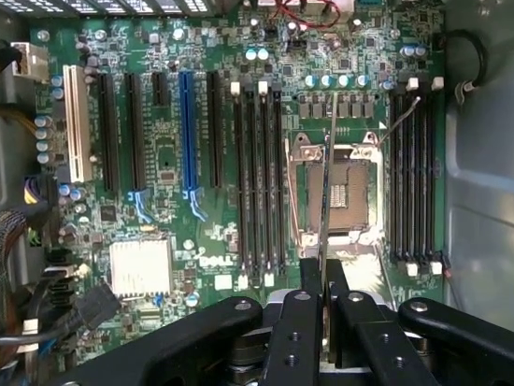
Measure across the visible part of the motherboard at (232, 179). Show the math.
Real size ≈ 30.5 cm
Opposite edges: (58, 190), (442, 167)
Apparent size = √((442 − 58)² + (190 − 167)²) = 385 px
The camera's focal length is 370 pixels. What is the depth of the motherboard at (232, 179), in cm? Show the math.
Distance from the camera = focal length × real size ÷ apparent size = 370 × 30.5 ÷ 385 = 29.3 cm
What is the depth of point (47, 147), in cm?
27.4
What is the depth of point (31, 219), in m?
0.22
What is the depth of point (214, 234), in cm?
29.7
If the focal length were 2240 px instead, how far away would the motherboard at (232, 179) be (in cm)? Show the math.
Distance from the camera = focal length × real size ÷ apparent size = 2240 × 30.5 ÷ 385 = 177.5 cm
